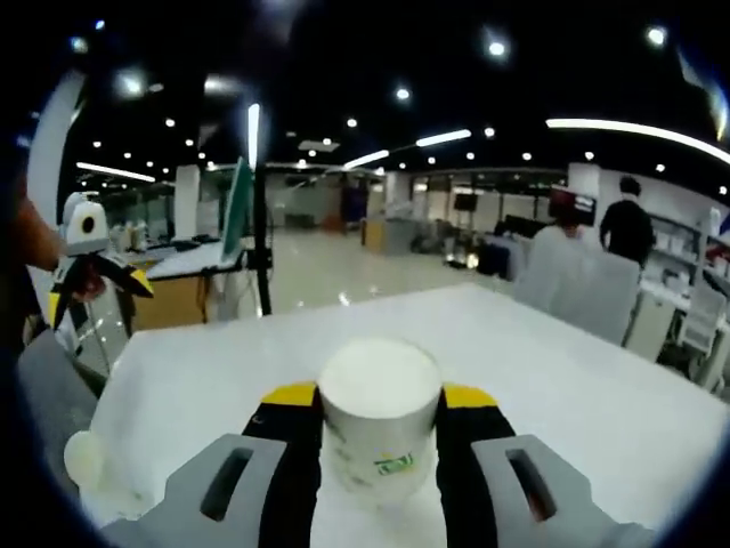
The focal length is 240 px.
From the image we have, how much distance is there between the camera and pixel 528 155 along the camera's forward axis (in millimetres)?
3730

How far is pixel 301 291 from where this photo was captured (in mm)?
3040

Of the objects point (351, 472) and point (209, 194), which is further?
point (209, 194)

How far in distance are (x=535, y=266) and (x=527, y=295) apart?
0.362ft

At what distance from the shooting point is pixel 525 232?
3984 millimetres

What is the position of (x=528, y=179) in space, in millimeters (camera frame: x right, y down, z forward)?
(3401, -2193, 4308)

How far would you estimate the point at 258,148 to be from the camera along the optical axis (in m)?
0.535

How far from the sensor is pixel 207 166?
4991 millimetres

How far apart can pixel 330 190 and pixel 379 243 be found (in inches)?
79.11

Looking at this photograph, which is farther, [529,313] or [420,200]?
[420,200]

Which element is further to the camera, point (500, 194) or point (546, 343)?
point (500, 194)

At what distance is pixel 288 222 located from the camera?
593.7cm

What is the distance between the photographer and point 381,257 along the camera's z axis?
5.022 metres

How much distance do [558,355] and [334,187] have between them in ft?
20.263

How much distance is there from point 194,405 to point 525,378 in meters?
0.584

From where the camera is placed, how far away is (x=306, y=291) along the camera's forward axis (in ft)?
10.007

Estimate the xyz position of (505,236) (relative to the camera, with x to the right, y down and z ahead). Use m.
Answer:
(2.318, -0.734, 3.857)
